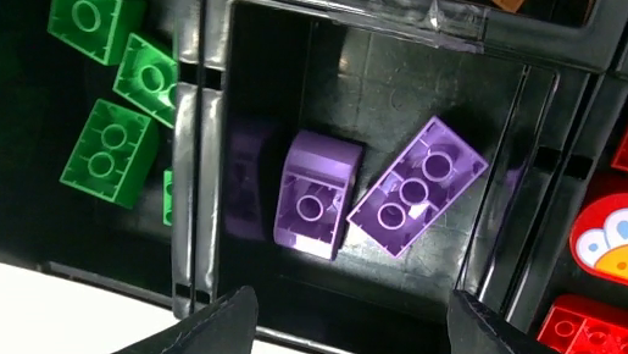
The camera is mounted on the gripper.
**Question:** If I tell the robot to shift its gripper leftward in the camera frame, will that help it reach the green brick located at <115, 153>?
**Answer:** Yes.

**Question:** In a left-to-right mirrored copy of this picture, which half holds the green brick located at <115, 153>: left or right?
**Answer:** Right.

